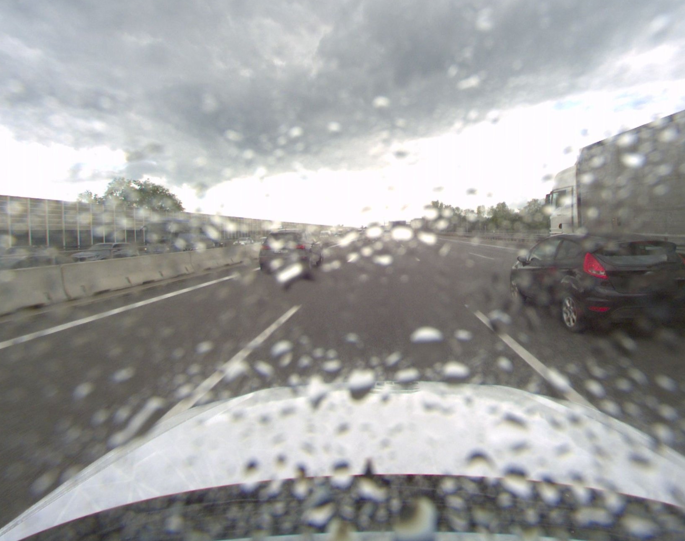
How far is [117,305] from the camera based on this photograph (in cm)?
933

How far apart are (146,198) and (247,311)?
80869 millimetres

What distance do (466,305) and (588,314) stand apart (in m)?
2.77

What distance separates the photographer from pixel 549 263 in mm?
6327

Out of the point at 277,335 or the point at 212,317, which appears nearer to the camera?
the point at 277,335

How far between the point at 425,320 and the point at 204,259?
12.3 metres

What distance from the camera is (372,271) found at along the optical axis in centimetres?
1497

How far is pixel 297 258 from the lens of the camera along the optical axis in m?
13.3

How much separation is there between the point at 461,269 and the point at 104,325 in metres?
11.4

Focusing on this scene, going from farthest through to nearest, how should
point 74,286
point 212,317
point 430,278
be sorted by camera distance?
point 430,278, point 74,286, point 212,317

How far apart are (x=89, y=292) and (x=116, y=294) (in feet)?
3.28

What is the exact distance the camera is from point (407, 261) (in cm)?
1959

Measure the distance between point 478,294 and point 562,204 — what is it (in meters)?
7.45

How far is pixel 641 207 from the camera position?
30.8 ft

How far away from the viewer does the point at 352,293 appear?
9.99 metres

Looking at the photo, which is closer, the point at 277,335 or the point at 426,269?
the point at 277,335

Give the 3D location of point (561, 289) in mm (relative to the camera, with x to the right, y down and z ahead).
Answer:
(3356, 294, 5966)

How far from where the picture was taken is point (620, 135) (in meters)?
9.98

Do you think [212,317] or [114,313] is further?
[114,313]

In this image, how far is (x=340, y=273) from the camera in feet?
47.9

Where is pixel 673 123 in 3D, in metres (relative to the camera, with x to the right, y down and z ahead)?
(7.34, -3.18, 8.07)

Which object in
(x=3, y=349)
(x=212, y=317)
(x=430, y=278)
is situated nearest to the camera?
(x=3, y=349)

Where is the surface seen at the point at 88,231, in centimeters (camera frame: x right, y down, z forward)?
(-2845, -455, 4872)
